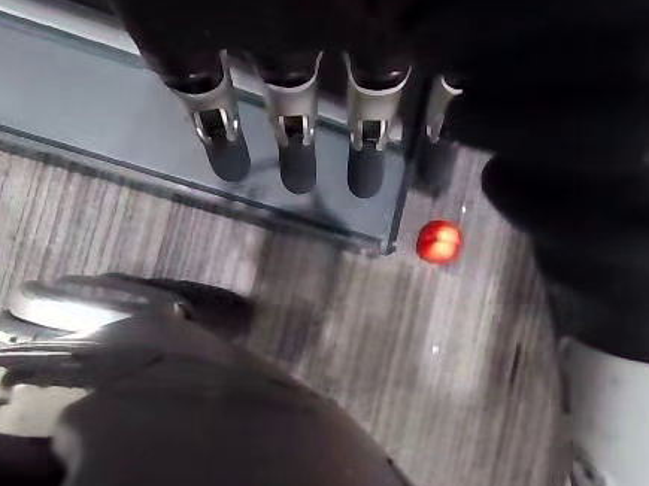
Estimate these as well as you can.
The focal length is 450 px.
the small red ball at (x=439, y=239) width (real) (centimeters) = 5.3
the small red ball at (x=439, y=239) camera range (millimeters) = 542
